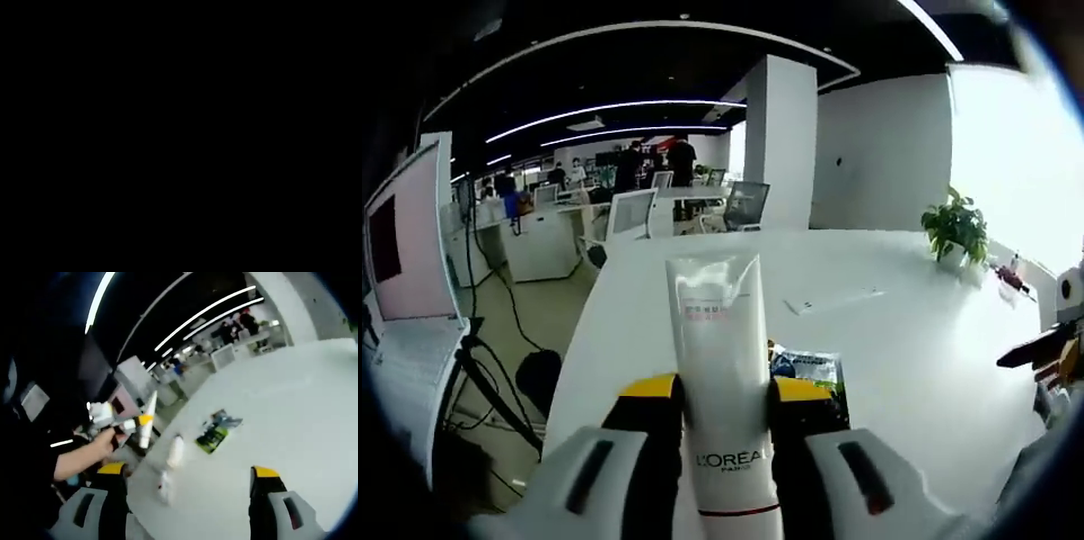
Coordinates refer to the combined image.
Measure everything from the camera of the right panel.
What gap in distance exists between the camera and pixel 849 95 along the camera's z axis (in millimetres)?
2355

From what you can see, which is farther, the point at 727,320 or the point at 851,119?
the point at 851,119

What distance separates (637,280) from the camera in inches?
23.20

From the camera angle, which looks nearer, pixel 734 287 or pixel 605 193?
pixel 734 287

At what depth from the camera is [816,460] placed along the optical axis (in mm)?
47

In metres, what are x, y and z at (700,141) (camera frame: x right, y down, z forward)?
(-0.628, -3.038, 4.999)

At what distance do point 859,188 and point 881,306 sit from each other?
2.847m

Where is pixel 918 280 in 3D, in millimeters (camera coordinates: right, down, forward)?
(638, 36, 605)

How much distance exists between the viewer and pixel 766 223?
285.8 cm

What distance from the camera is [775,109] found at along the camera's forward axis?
2.285 m

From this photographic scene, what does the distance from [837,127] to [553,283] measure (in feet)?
13.810

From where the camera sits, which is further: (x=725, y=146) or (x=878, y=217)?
(x=725, y=146)

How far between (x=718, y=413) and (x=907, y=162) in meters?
2.984

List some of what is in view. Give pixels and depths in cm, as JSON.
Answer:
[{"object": "white worktop", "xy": [905, 338], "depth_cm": 36.8}, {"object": "tube", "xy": [725, 371], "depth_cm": 10.0}]

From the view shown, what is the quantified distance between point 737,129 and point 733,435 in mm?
5922

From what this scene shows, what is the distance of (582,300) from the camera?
71.64 inches

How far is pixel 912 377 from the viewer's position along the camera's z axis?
277mm

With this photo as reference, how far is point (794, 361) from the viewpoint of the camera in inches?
13.47
